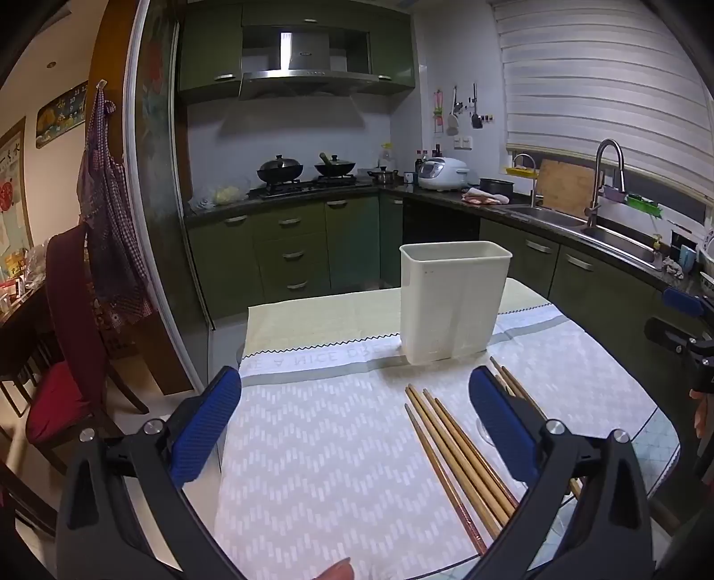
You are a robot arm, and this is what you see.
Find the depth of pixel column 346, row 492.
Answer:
213 mm, roughly.
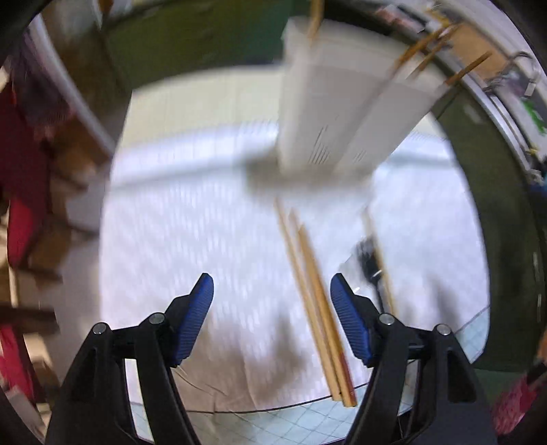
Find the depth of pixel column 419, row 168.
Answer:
273 mm, roughly.
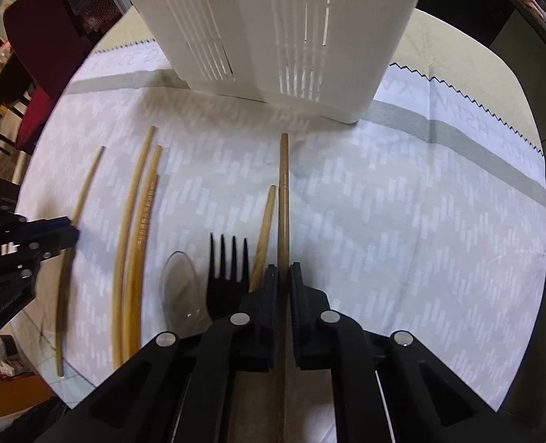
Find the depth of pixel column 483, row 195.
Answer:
126 mm, roughly.
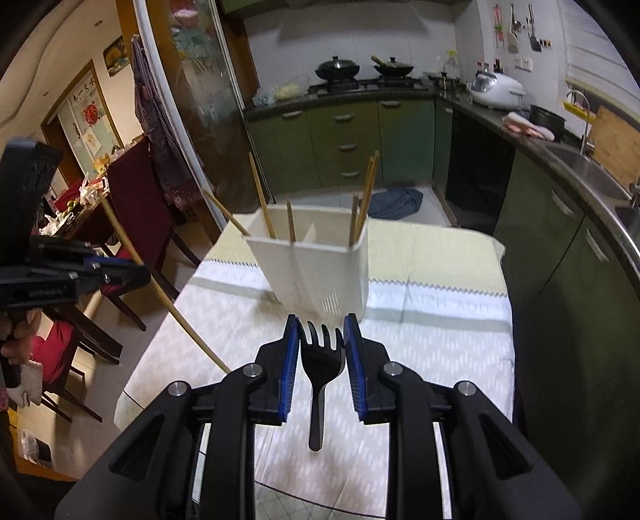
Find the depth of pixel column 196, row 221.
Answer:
2074 mm, roughly.
